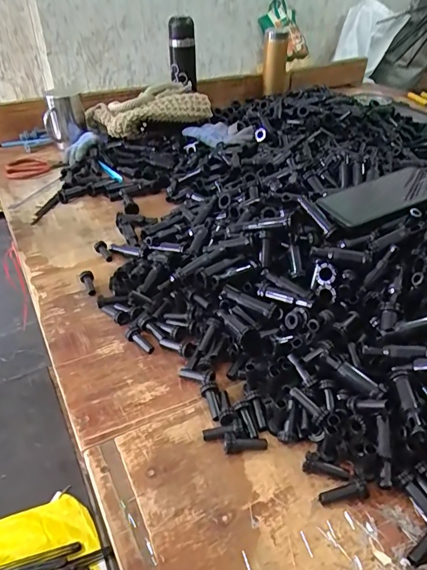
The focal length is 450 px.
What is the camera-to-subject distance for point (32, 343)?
5.045 feet

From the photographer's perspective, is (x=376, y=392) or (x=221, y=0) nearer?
(x=376, y=392)

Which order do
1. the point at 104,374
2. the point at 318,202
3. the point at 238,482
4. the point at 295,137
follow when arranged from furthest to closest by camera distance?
the point at 295,137 > the point at 318,202 > the point at 104,374 > the point at 238,482

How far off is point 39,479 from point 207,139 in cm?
93.6

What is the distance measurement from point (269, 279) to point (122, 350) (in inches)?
7.33

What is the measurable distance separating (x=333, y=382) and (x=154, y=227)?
1.190ft

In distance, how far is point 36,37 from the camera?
91.51 inches

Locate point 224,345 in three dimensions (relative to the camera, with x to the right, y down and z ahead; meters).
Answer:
(0.012, 0.065, 0.484)

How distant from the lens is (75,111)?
1006 mm

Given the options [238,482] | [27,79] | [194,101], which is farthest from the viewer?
[27,79]

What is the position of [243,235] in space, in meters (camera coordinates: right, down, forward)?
(0.037, -0.061, 0.555)

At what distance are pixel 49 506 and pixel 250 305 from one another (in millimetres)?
882

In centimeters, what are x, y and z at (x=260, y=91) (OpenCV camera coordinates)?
(12.8, -53.1, 123.0)

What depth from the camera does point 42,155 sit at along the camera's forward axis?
0.960 metres

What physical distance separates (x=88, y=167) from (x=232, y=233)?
0.444 meters

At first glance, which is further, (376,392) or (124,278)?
(124,278)

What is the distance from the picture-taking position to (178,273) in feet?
1.769

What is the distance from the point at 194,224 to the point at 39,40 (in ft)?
7.558

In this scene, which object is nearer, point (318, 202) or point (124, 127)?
point (318, 202)

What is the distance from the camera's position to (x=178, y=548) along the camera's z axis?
0.340 meters

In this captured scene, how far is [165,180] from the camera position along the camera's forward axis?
32.42 inches

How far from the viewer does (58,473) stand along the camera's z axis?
45.70 inches

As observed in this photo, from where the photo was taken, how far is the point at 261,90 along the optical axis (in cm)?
123.0
